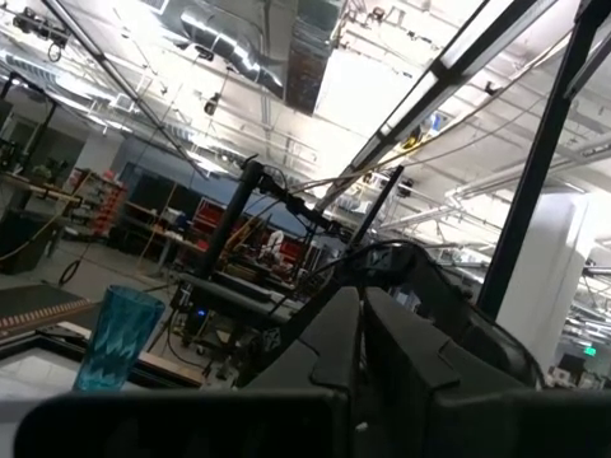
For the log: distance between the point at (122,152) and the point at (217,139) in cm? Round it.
It comes to 118 cm.
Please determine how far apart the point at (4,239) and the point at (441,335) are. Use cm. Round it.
About 471 cm apart.
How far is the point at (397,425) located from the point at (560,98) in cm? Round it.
My estimate is 82 cm.
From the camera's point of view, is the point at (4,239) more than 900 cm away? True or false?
false
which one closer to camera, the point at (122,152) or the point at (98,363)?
It's the point at (98,363).
